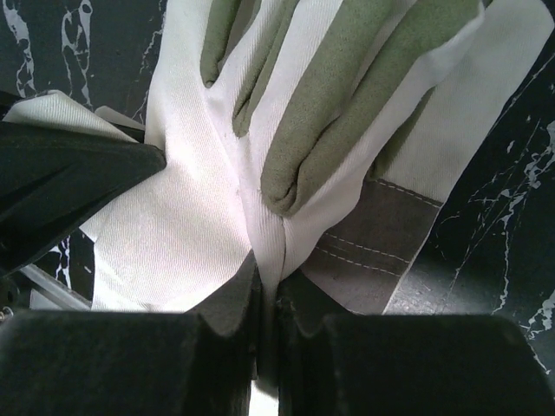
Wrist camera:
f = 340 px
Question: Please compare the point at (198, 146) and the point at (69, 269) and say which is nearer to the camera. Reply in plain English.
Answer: It looks like the point at (198, 146) is nearer.

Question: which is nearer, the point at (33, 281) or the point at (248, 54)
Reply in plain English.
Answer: The nearer one is the point at (248, 54).

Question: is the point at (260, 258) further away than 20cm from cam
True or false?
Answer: false

